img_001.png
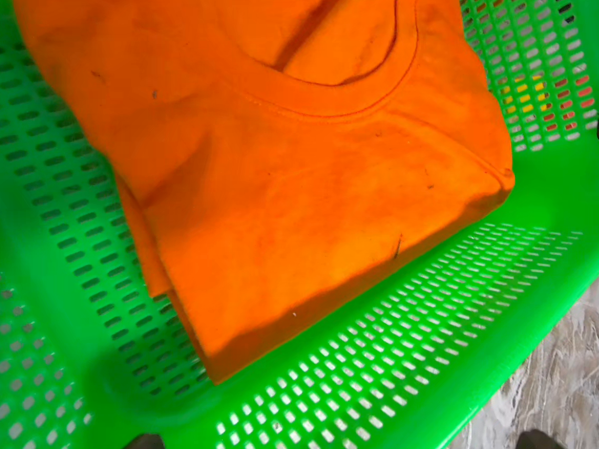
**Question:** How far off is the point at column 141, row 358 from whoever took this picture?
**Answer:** It's roughly 178 millimeters from the lens.

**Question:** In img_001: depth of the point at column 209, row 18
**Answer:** 166 millimeters.

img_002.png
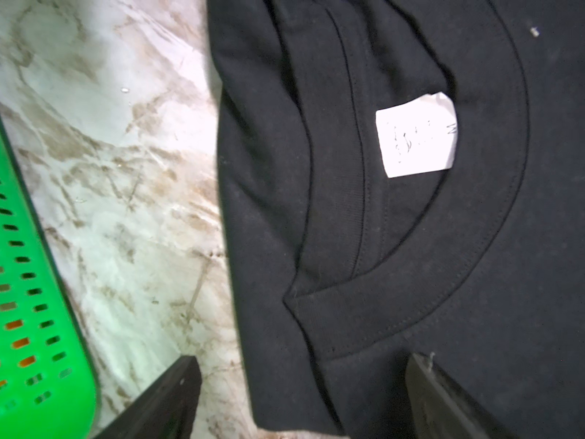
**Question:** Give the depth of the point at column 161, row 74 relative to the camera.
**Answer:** Somewhere near 135 millimeters.

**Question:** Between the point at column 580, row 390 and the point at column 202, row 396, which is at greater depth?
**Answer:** The point at column 202, row 396 is further away.

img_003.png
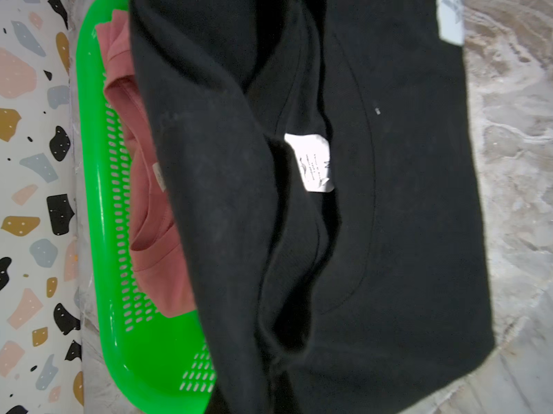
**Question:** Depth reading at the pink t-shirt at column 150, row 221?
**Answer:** Roughly 200 millimeters from the viewpoint.

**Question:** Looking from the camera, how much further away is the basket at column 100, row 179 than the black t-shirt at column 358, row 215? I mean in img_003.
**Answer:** It's 47 millimeters deeper.

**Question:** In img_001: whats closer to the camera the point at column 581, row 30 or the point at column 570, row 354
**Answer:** The point at column 581, row 30 is nearer the lens.

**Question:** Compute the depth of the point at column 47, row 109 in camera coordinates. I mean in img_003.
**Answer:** Roughly 315 millimeters from the viewpoint.

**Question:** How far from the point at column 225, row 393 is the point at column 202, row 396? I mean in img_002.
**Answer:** It comes to 13 millimeters.

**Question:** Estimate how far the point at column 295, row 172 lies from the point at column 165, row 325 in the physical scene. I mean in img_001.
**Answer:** I'd say 96 millimeters.

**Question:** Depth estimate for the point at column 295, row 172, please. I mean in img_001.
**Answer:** Around 177 millimeters.

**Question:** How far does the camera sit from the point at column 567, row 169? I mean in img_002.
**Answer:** Roughly 91 millimeters from the viewpoint.

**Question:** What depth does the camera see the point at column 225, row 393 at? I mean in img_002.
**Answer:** 123 millimeters from the camera.

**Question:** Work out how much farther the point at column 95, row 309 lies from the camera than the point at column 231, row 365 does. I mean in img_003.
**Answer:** 240 millimeters, approximately.

